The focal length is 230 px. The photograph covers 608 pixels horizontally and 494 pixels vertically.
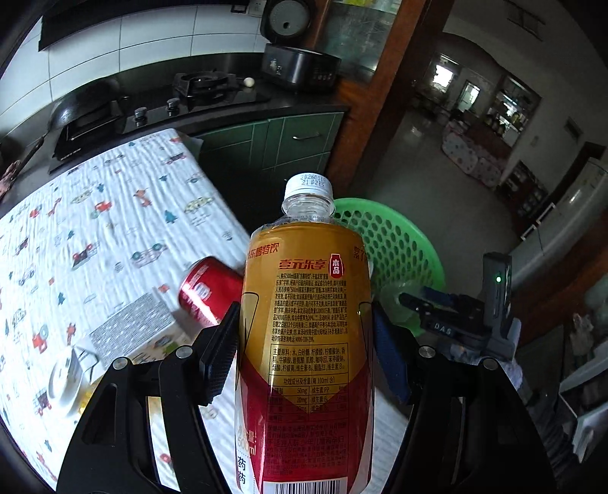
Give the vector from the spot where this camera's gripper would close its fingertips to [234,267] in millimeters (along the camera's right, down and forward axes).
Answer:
(-87, -8, 147)

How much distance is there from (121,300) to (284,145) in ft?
2.510

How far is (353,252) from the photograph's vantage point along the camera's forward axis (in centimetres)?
11.0

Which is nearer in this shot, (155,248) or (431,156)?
(155,248)

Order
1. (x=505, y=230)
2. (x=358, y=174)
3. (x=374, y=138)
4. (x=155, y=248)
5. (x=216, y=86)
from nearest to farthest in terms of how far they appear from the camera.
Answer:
(x=155, y=248) → (x=216, y=86) → (x=374, y=138) → (x=358, y=174) → (x=505, y=230)

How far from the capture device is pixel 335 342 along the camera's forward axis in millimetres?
87

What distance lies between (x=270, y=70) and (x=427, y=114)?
5.454 meters

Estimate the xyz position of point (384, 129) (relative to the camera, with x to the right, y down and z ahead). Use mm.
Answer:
(374, -550, 976)

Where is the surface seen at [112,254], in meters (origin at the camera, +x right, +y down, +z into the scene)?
(-0.262, 0.012, 0.237)

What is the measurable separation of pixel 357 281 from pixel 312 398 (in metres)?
0.055

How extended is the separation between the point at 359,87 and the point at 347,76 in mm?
125

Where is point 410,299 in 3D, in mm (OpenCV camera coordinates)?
(140, 72, 287)

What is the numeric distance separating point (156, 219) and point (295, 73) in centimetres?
77.8

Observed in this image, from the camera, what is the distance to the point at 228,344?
0.091 m

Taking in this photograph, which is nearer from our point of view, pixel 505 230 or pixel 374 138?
pixel 374 138

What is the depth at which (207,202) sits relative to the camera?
33.0 centimetres

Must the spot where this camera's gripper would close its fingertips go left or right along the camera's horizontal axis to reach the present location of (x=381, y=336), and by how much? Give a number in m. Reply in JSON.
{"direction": "right", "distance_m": 0.034}

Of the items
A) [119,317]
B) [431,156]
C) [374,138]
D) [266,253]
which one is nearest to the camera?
[266,253]

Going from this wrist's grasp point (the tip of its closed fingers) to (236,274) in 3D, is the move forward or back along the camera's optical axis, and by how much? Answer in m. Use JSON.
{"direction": "forward", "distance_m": 0.077}

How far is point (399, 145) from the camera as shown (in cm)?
272.5

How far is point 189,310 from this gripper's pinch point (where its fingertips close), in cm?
12.4

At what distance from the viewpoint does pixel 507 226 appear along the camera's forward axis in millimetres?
2397

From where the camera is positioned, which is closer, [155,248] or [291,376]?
[291,376]

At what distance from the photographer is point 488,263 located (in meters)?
0.189

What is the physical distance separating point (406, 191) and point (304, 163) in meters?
1.388

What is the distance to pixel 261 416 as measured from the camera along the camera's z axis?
0.236 feet

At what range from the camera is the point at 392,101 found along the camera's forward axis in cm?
81.9
